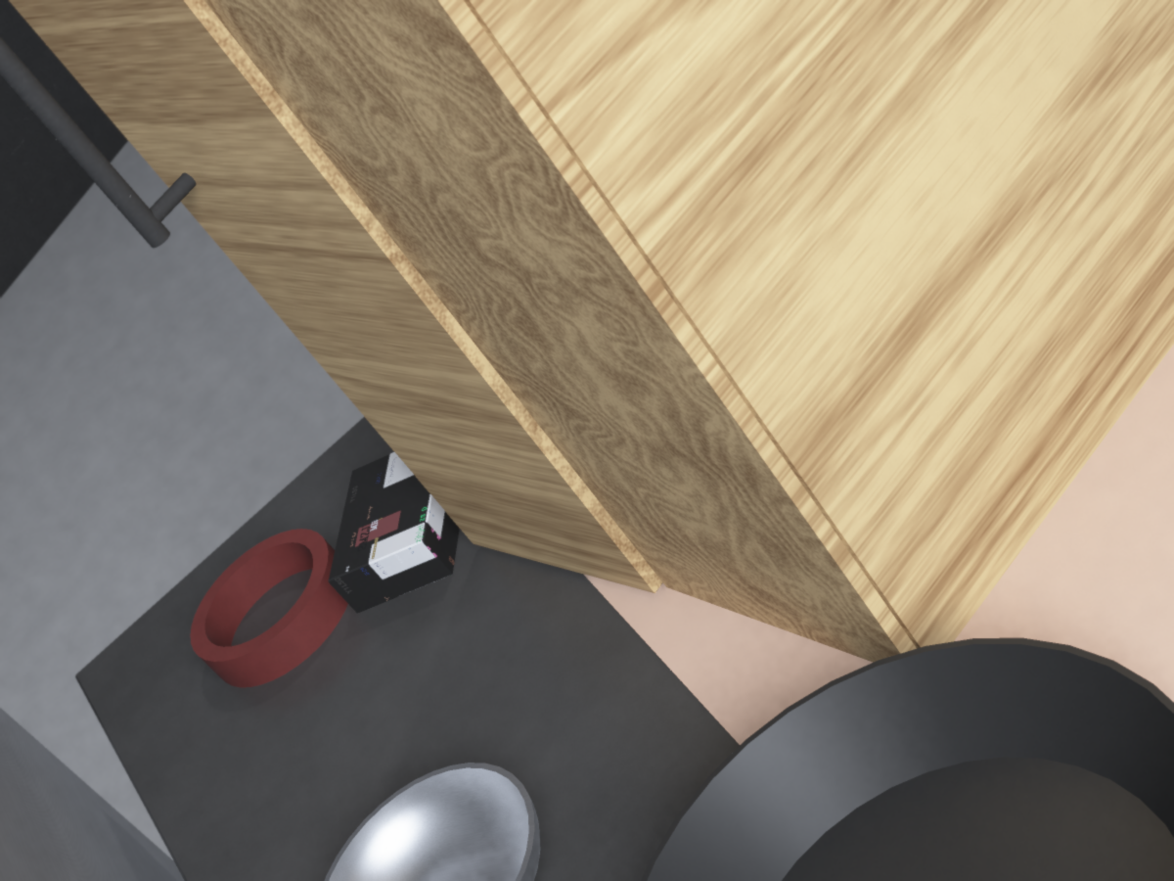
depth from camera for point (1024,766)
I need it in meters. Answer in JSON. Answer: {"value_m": 0.8}
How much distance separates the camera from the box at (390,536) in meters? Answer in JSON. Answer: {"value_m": 1.1}
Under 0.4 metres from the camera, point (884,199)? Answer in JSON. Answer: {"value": false}
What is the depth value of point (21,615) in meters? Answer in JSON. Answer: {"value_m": 3.1}
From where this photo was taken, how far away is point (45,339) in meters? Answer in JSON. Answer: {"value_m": 3.9}
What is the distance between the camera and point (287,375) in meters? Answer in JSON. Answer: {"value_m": 3.2}
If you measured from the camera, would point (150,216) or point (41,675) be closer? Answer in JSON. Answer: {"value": "point (150,216)"}
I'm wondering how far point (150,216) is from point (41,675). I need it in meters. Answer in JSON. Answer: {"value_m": 2.2}
